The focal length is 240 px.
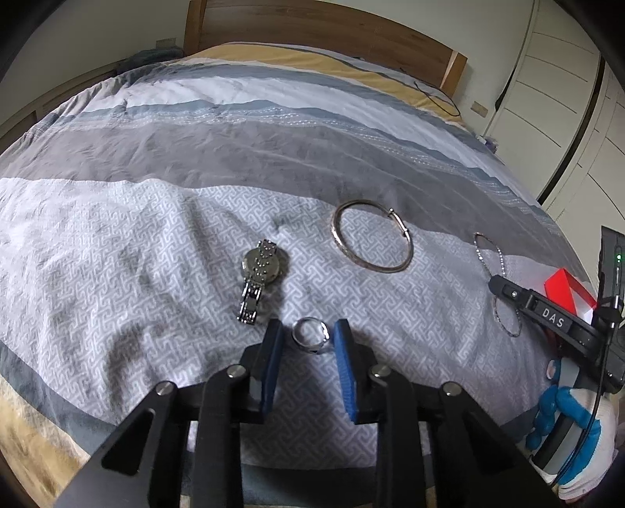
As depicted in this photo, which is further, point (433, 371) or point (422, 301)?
point (422, 301)

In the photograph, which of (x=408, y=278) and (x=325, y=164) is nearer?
(x=408, y=278)

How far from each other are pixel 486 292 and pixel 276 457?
203 millimetres

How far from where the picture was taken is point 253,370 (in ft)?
0.263

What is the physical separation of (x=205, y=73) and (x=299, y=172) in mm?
750

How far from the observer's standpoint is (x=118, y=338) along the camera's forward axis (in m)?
0.088

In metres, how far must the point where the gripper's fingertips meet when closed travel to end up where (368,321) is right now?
0.034

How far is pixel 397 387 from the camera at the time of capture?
6.7 centimetres

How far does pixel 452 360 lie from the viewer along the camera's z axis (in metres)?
0.124

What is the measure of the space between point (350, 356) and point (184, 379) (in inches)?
2.92

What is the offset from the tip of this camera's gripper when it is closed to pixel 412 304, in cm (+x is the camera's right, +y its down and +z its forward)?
(6.8, -0.7, 1.5)

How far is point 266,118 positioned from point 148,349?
30.4cm

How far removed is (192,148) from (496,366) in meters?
0.338

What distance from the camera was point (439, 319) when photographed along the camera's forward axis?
142 millimetres

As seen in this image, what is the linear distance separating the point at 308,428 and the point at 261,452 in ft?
0.077

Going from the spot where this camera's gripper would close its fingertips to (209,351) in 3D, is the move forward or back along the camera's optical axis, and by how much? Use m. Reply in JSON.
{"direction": "back", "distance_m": 0.031}

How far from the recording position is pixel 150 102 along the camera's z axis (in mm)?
314

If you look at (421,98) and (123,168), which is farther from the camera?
(421,98)

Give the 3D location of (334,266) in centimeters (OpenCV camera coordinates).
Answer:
(1.6, 0.2, 15.1)

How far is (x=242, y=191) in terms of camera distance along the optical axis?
6.89 inches

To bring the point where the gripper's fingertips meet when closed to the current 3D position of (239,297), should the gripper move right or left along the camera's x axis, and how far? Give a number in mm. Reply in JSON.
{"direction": "left", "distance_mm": 36}

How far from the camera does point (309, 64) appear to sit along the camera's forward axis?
2.675 ft

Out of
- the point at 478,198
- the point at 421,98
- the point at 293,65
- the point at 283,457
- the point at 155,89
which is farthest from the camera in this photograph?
the point at 421,98

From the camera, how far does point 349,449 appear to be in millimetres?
82

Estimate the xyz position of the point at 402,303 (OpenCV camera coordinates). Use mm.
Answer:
(60, 26, 144)

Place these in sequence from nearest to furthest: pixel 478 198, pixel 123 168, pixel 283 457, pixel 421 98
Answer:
pixel 283 457 → pixel 123 168 → pixel 478 198 → pixel 421 98

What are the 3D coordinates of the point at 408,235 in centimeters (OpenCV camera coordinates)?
(8.3, -2.3, 18.7)
